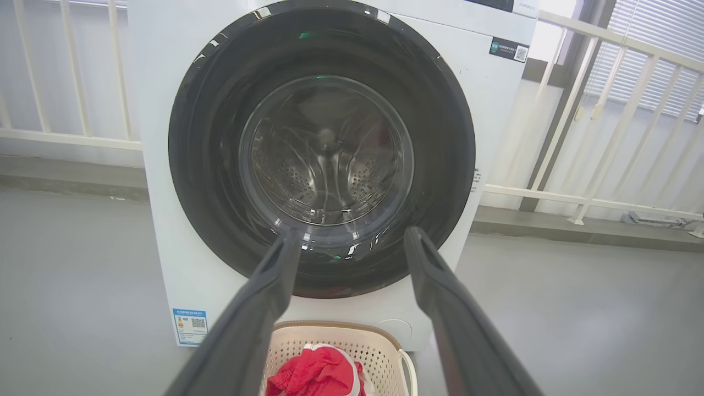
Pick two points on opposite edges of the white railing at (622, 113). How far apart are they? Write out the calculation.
Actual size ≈ 89.4 cm
Edges: (593, 206), (645, 43)
Size in the image = sqrt((645 - 593)^2 + (206 - 43)^2) = 171 px
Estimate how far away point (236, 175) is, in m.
0.467
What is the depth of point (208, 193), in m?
0.442
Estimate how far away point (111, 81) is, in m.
1.214
